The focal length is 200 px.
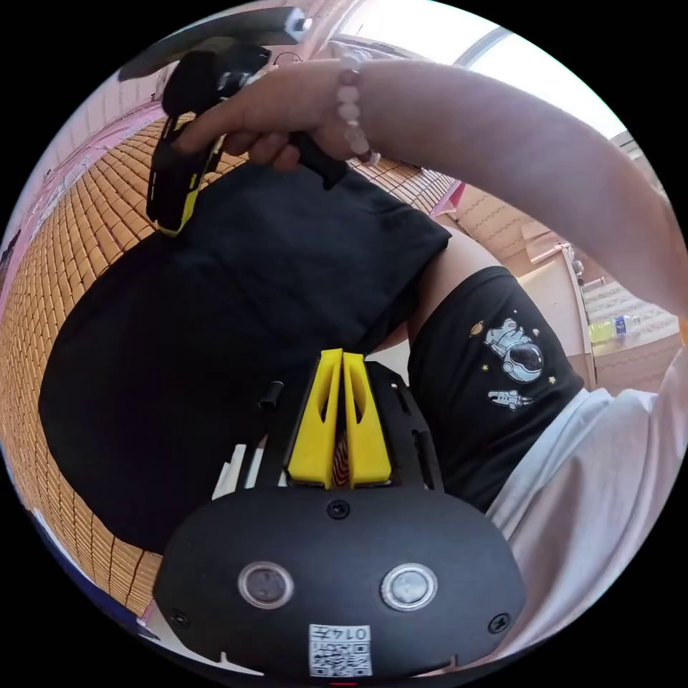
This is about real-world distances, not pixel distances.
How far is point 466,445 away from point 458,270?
216 mm

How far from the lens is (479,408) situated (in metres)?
0.169

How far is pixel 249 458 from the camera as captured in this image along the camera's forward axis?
6.3 centimetres

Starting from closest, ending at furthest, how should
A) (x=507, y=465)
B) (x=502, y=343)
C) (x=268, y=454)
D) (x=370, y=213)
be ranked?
(x=268, y=454), (x=507, y=465), (x=502, y=343), (x=370, y=213)

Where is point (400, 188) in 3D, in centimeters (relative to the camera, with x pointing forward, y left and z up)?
(31.4, -10.4, 31.9)

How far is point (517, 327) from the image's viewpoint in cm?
17.5

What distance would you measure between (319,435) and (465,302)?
228 mm

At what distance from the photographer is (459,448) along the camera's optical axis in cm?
17.1

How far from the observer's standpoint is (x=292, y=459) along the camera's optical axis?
2.49 inches

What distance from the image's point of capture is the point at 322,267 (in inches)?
8.17

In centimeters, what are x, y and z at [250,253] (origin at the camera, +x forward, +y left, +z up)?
(18.2, 10.0, 10.1)

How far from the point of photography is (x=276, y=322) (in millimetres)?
186

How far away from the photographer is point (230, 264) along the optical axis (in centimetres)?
17.5

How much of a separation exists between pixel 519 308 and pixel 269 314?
27.8 centimetres

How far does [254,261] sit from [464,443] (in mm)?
279

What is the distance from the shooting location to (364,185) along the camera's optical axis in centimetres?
25.1

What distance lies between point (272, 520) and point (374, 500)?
2.9 cm

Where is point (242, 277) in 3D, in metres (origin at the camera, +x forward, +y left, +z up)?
(0.178, 0.104, 0.073)

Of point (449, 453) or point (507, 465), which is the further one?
point (449, 453)

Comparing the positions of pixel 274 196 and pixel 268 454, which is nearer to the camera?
pixel 268 454

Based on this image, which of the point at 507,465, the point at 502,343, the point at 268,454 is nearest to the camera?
the point at 268,454

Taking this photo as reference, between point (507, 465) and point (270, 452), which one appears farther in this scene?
point (507, 465)

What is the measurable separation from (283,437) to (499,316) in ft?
0.781
